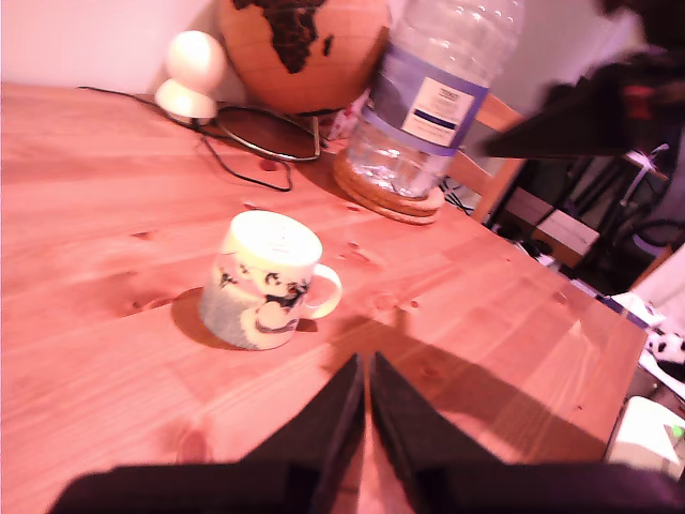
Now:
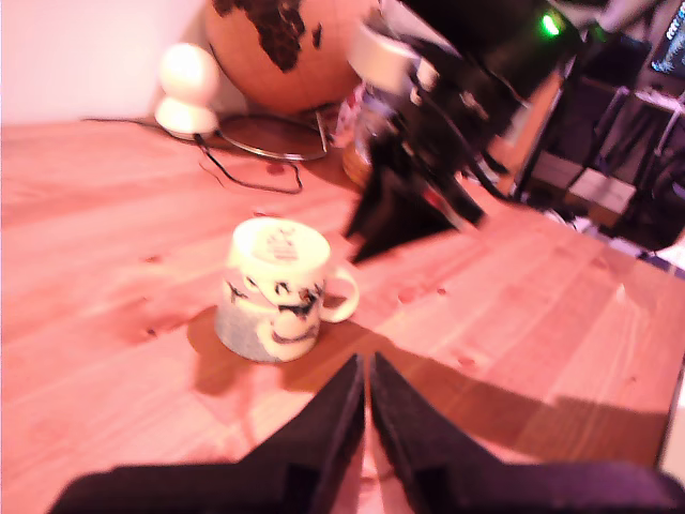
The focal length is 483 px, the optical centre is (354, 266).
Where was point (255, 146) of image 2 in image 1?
[250, 139]
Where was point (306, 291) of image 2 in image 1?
[294, 285]
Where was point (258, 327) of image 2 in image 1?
[243, 313]
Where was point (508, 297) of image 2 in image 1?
[475, 317]
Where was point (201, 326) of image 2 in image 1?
[185, 305]
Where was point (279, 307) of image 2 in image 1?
[267, 297]
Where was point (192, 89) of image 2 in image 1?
[196, 75]
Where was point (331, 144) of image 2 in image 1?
[323, 148]
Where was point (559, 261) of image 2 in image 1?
[524, 291]
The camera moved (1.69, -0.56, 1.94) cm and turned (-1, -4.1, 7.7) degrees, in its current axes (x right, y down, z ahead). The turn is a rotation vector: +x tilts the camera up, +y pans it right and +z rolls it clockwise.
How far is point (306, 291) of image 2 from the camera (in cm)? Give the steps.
Match in image 1: (294, 285)
Lens distortion: small
Without the rotation = (294, 285) rotated by (1, 4.1, -7.7) degrees = (331, 282)
Disparity in x = 331 - 306 = 25 px
Pixels from centre = 331 - 354 = -23 px
Depth = (focal length · move right - pixels from centre · move ahead) / disparity = (483 · 1.69 - (-23) · 1.94) / 25 = (816.27 - (-44.62)) / 25 = 860.89 / 25 = 34.4 cm
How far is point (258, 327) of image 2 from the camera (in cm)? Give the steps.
Match in image 1: (243, 313)
Lens distortion: small
Without the rotation = (243, 313) rotated by (1, 4.1, -7.7) degrees = (286, 316)
Disparity in x = 286 - 258 = 28 px
Pixels from centre = 286 - 354 = -68 px
Depth = (focal length · move right - pixels from centre · move ahead) / disparity = (483 · 1.69 - (-68) · 1.94) / 28 = (816.27 - (-131.92)) / 28 = 948.19 / 28 = 33.9 cm
